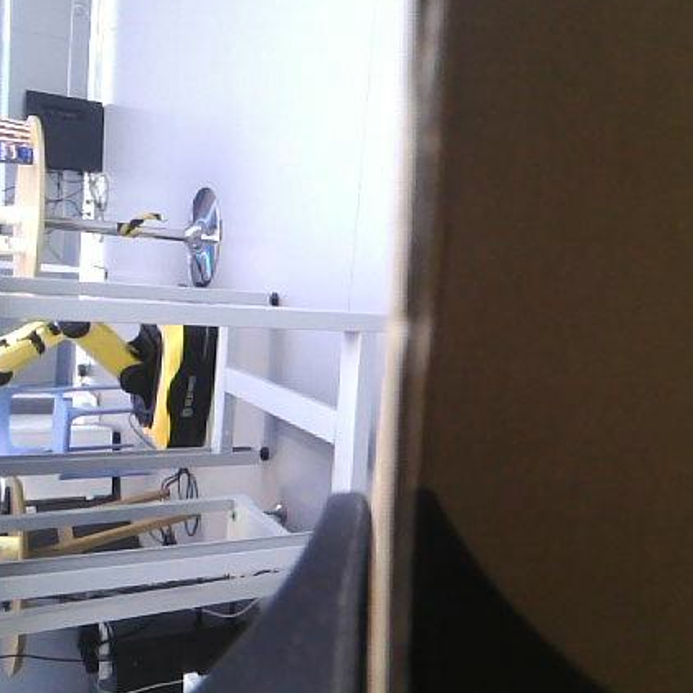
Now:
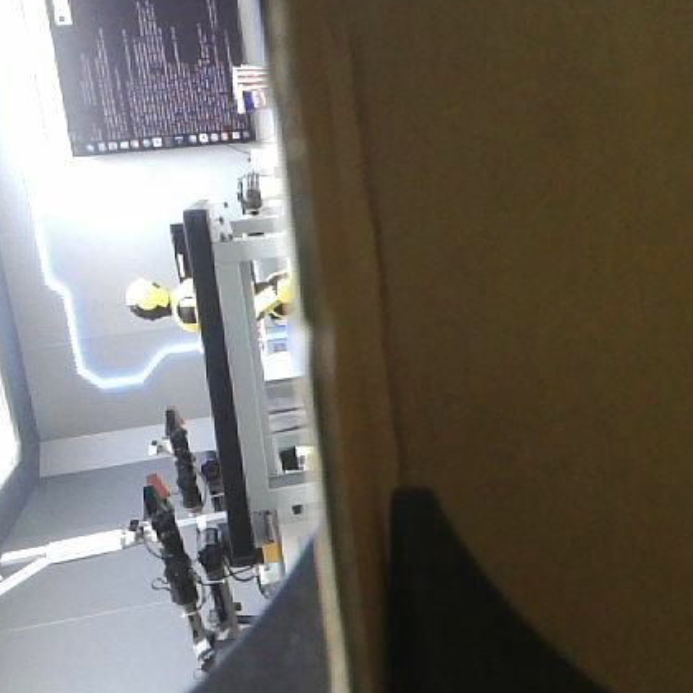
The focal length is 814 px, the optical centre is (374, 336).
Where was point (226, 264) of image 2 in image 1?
out of view
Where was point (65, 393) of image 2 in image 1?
out of view
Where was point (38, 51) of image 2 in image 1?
out of view
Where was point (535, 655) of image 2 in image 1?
on the gripper
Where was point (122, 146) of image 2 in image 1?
out of view
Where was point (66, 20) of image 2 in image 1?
out of view
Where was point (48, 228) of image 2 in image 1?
out of view
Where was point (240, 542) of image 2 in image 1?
out of view
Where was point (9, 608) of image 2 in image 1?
out of view
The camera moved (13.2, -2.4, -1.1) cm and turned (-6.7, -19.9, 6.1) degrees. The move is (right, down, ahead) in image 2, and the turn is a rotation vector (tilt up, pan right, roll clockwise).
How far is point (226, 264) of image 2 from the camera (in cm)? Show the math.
In image 1: out of view, so can't triangulate
Estimated depth: about 214.6 cm
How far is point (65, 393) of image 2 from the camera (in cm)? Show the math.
In image 1: out of view, so can't triangulate
Estimated depth: about 609.8 cm
